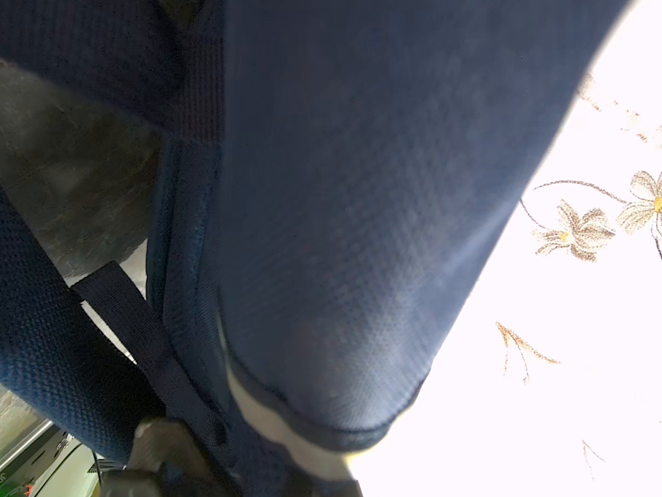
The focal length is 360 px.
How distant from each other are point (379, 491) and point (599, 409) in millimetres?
376

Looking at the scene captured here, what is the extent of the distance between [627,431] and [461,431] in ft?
0.761

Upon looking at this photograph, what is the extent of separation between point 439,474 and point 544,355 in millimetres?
262

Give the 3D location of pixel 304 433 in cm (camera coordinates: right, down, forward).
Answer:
(-0.6, 4.0, 8.3)

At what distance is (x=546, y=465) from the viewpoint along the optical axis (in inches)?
23.10

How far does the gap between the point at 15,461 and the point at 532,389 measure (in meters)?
0.649

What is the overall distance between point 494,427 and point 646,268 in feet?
0.995

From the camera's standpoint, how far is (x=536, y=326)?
0.532m

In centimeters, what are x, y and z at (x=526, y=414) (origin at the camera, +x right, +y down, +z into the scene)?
(30.2, 24.0, 57.1)

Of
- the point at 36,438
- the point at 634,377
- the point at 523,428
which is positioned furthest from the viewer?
the point at 523,428

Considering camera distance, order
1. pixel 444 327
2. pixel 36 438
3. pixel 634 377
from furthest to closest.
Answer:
pixel 634 377 > pixel 36 438 > pixel 444 327

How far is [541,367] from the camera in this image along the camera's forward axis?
21.52 inches

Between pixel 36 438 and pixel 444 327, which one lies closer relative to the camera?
pixel 444 327

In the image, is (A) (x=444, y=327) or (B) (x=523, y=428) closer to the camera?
(A) (x=444, y=327)

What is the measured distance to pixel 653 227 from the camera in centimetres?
47.4

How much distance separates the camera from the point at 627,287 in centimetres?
49.6

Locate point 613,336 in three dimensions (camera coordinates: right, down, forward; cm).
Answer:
(39.2, 11.5, 51.5)

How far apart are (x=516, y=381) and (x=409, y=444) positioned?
0.660 feet

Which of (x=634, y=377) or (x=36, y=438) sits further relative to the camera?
(x=634, y=377)

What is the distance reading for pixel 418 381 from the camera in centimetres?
8.6

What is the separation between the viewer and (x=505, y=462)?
59.9 centimetres

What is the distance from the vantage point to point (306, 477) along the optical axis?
78 millimetres

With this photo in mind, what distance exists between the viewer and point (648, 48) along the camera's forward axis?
0.432m
